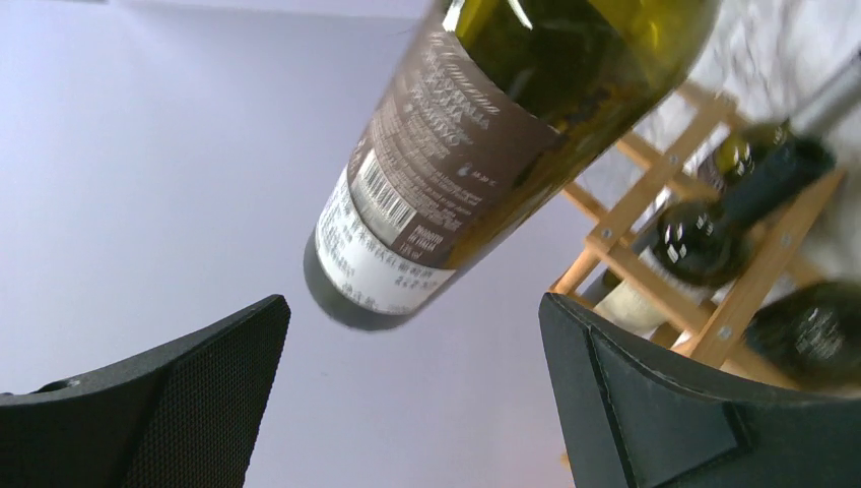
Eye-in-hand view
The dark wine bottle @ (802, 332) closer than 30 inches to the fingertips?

yes

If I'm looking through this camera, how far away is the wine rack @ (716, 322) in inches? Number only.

12.2

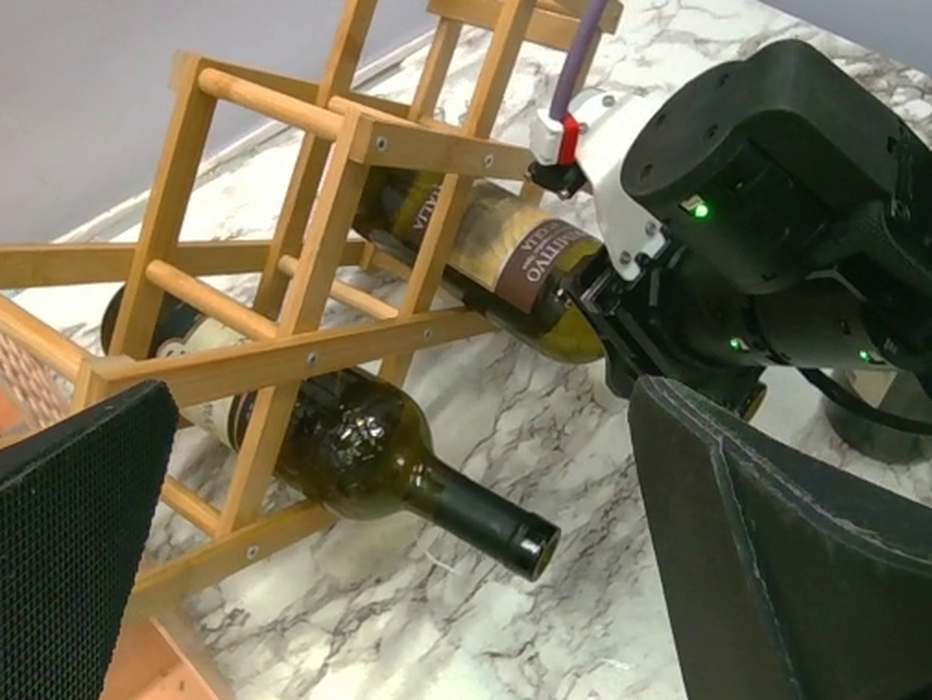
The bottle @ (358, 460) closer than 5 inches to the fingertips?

no

